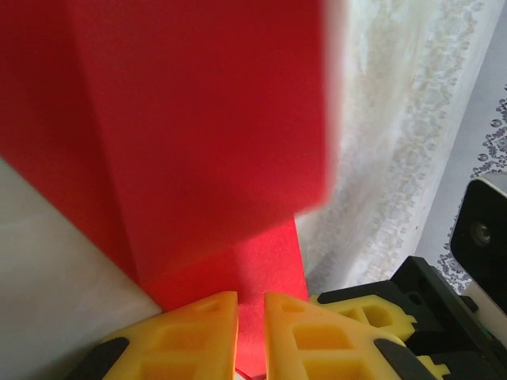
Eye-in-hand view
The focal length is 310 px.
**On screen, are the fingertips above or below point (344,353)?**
above

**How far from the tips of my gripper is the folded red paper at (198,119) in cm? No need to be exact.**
6 centimeters

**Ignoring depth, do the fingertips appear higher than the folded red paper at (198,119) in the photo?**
no

